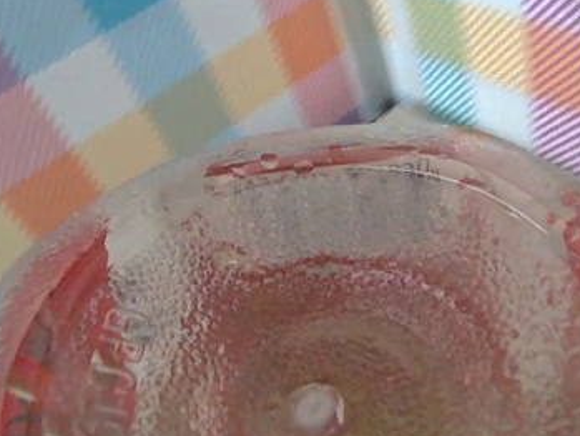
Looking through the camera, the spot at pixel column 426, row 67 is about 30.6 inches away.
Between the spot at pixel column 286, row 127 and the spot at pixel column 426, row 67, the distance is 7.6 inches.
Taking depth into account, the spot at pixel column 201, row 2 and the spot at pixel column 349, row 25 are 8.1 inches apart.
